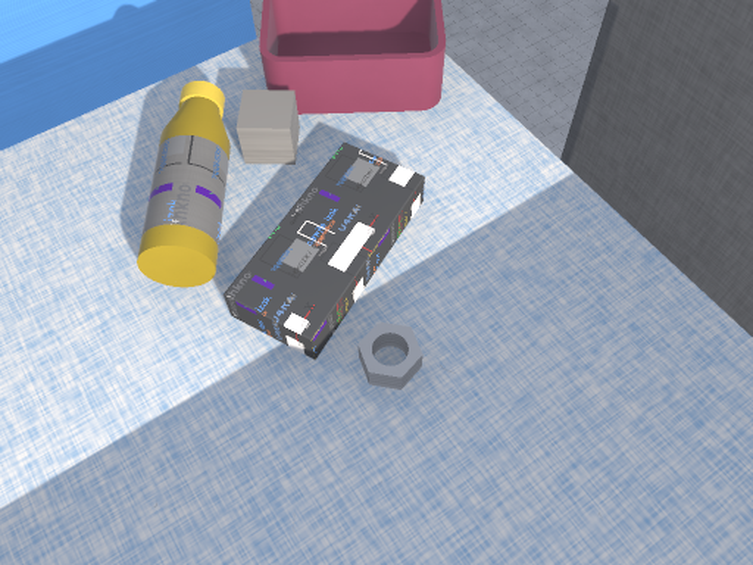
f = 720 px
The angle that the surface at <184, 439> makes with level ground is 0 deg.
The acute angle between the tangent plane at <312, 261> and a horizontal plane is 0 deg.
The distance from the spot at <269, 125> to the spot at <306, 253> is 100mm.
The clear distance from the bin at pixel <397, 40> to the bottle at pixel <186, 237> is 32mm.
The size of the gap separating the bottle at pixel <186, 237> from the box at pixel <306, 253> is 17mm.
